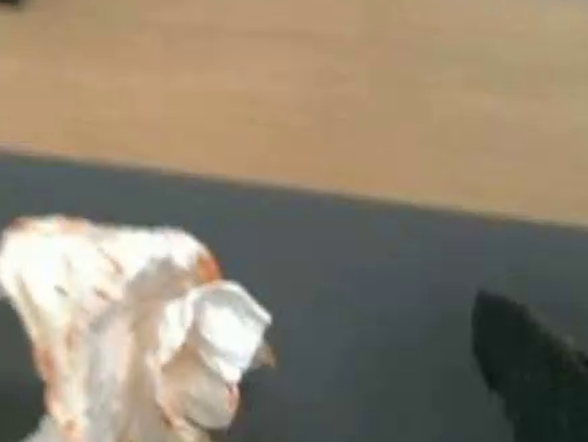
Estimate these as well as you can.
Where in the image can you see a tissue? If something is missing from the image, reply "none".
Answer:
136,388
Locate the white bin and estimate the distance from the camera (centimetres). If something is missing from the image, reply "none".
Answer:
none
